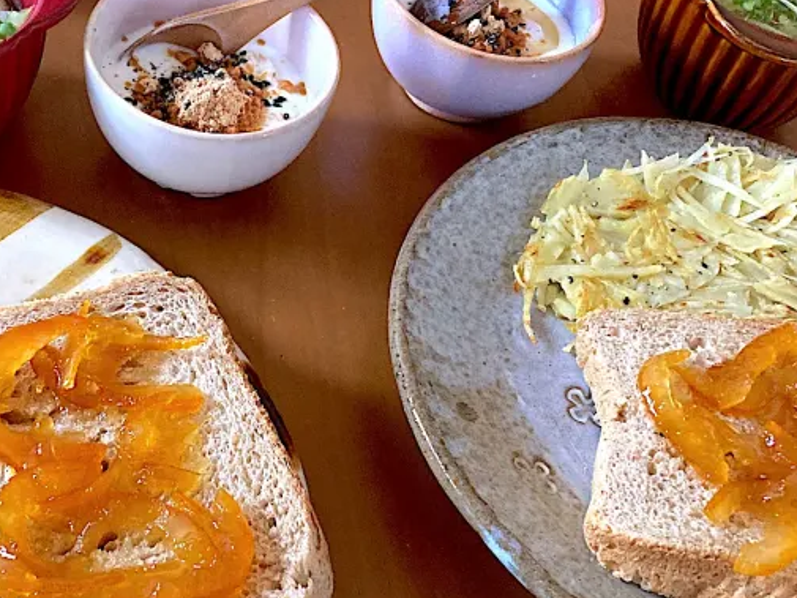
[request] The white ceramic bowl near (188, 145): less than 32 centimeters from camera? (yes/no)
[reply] No
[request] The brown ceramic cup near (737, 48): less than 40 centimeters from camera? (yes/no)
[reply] No
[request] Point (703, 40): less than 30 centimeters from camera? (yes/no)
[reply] No
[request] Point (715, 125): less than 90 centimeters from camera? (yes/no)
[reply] Yes
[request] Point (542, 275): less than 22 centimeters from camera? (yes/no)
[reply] No
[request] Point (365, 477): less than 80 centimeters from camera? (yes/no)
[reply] Yes
